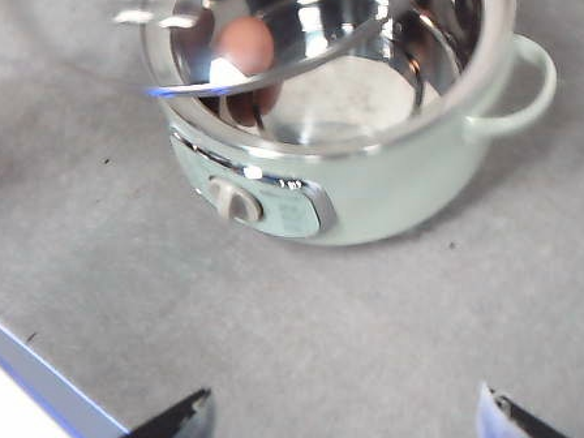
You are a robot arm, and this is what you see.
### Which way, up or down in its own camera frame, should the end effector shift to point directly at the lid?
Up

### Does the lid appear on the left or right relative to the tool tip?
Left

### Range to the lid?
16.5 inches

